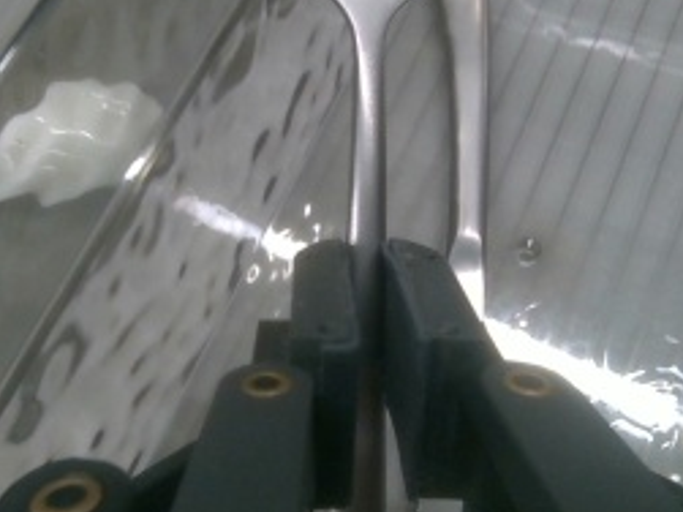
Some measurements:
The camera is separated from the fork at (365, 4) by 0.09 m.
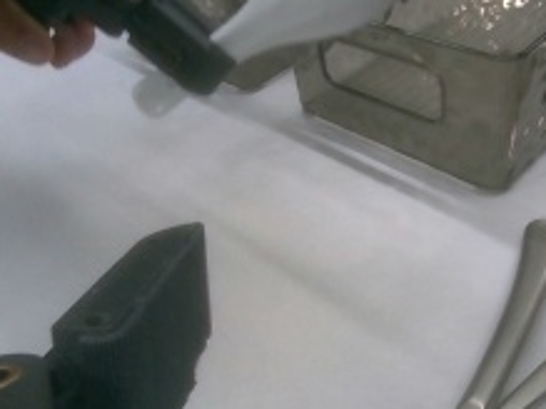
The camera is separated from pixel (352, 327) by 0.22 m.
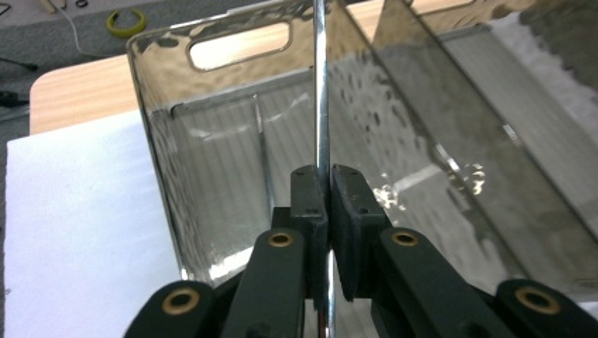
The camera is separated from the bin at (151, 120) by 0.18 m.
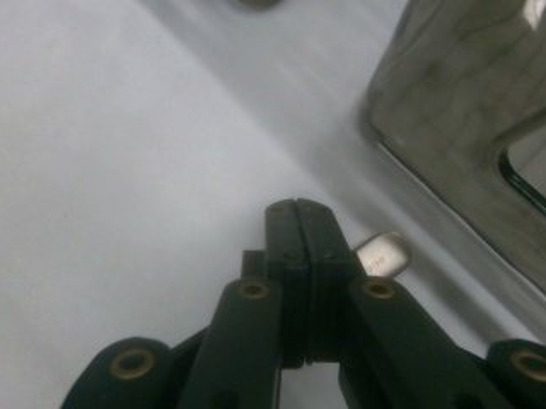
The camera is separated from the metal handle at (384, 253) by 0.11 m.
